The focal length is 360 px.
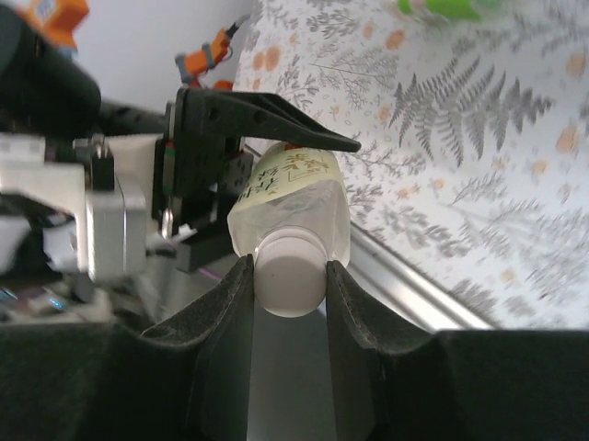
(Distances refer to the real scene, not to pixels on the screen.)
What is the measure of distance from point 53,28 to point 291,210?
0.58 metres

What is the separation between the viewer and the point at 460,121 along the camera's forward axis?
0.35 meters

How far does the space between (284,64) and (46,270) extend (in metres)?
0.44

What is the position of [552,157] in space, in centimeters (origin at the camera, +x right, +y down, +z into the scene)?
(20.8, -5.0, 29.0)

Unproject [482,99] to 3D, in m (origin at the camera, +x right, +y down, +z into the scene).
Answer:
(0.172, -0.111, 0.332)

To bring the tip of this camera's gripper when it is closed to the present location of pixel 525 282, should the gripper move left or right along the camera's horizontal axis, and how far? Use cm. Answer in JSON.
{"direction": "right", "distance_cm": 19.7}

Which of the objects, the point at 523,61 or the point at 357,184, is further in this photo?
the point at 357,184

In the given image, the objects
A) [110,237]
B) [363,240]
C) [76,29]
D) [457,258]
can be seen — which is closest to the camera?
[110,237]

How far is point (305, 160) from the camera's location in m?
0.21

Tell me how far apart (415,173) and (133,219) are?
1.004 ft

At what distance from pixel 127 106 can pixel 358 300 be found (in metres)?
0.22

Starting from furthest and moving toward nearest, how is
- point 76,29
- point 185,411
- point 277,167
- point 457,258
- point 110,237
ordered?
1. point 76,29
2. point 457,258
3. point 277,167
4. point 110,237
5. point 185,411

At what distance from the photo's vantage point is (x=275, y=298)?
0.10 metres

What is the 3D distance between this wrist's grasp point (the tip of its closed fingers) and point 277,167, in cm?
7.6

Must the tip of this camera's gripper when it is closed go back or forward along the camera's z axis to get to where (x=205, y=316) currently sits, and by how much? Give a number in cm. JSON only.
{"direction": "back", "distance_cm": 6.5}

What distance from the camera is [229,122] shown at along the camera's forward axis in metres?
0.20

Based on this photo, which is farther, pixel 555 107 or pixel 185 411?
pixel 555 107

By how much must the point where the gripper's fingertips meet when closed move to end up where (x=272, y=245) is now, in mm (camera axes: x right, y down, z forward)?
(-7, -9, -9)

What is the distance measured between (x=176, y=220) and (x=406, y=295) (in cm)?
27.4

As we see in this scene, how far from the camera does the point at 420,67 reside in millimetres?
380

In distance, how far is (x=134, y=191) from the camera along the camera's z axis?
0.519ft

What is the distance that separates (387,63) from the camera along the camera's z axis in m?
0.41

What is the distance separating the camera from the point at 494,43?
323mm

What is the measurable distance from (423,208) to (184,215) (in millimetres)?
254

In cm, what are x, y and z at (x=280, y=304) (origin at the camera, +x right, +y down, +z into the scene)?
(-0.4, 2.2, 9.4)

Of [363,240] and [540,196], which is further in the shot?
[363,240]

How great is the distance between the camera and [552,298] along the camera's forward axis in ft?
0.95
